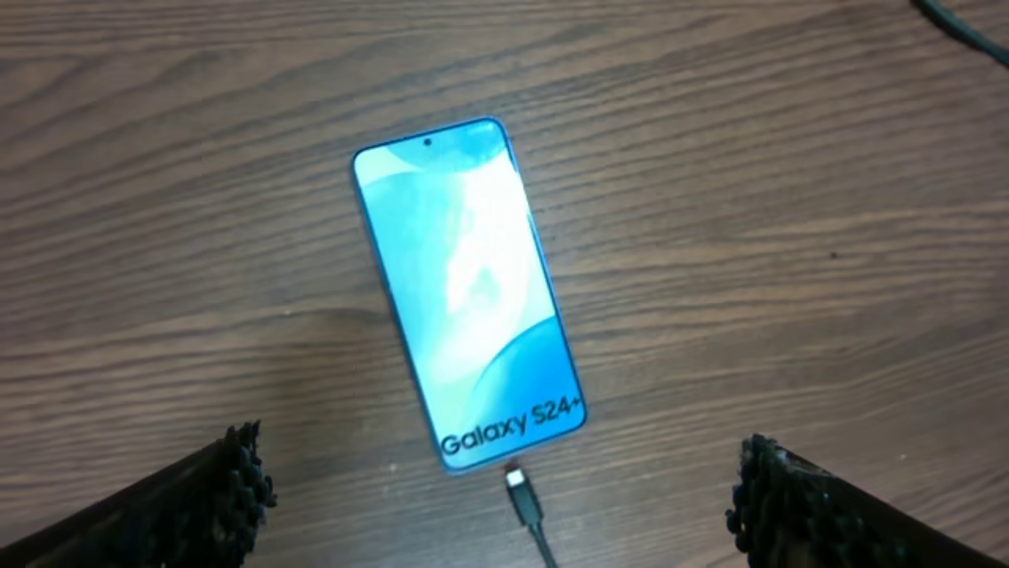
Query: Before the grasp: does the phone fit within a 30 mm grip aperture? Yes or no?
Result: no
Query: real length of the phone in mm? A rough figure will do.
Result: 158
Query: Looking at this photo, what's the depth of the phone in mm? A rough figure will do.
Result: 243
